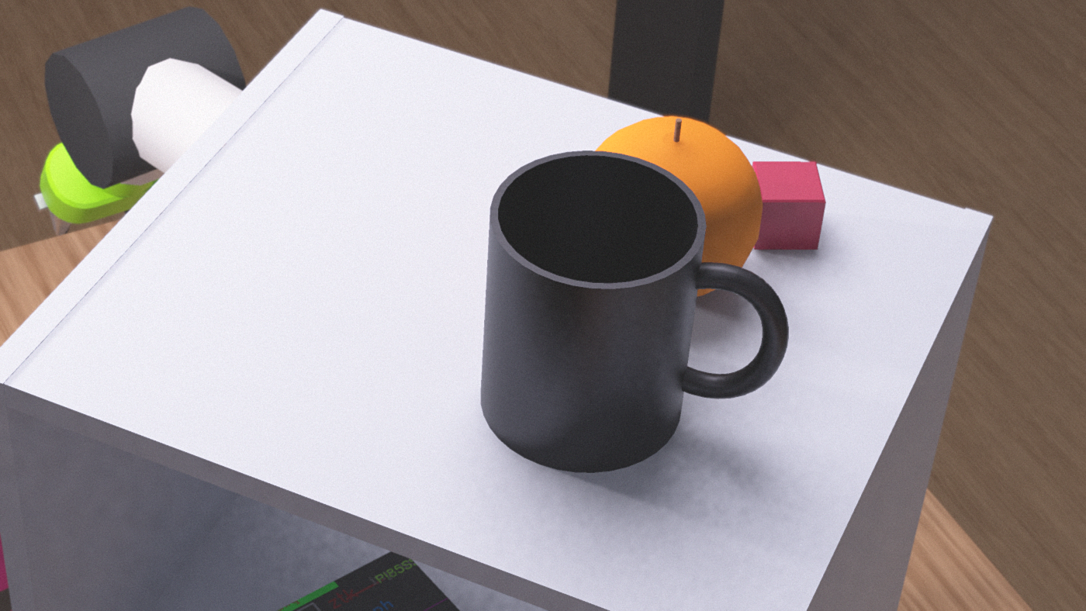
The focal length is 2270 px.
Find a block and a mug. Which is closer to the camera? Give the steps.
Block: at (790, 205), depth ≈ 96.0 cm
Mug: at (603, 340), depth ≈ 82.5 cm
Depths: 82.5 < 96.0
Closer: mug
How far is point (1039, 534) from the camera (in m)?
2.96
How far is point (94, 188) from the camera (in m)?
1.61
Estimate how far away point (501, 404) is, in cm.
86.9
